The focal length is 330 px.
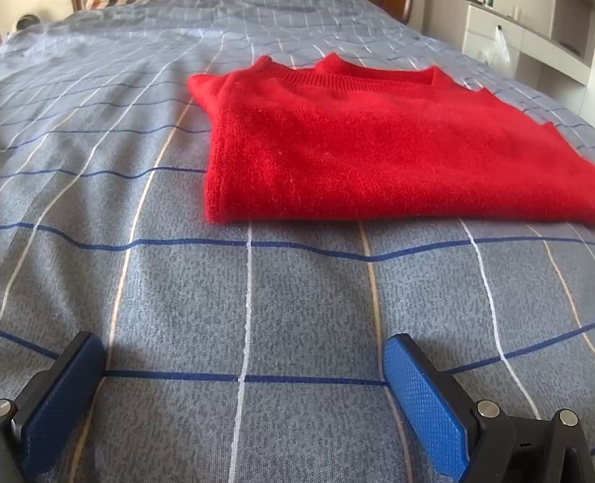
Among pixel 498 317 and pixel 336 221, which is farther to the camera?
pixel 336 221

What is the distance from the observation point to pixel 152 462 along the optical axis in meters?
0.064

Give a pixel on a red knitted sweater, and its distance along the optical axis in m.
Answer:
[381,148], 0.160 m

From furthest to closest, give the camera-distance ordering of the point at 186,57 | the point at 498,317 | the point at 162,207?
the point at 186,57 > the point at 162,207 > the point at 498,317

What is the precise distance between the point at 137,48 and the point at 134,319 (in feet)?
1.839

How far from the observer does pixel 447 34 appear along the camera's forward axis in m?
1.430

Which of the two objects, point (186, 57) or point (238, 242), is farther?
point (186, 57)

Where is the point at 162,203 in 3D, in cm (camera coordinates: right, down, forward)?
(-5.8, -1.7, 13.5)

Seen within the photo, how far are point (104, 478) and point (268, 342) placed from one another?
60mm

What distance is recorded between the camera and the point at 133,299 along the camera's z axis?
0.096 meters

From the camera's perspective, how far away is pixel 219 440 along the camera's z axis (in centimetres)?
7.1

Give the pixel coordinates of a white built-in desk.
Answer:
(517, 29)

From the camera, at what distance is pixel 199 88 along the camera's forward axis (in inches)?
8.76

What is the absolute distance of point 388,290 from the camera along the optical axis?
11.3cm

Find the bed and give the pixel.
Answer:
(29,207)

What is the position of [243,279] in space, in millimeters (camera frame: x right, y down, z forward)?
(-18, 12, 108)

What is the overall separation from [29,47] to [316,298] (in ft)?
3.548

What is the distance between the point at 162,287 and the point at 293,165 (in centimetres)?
6.9

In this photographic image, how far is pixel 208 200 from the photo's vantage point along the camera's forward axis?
0.122m

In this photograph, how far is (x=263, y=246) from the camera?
0.121m
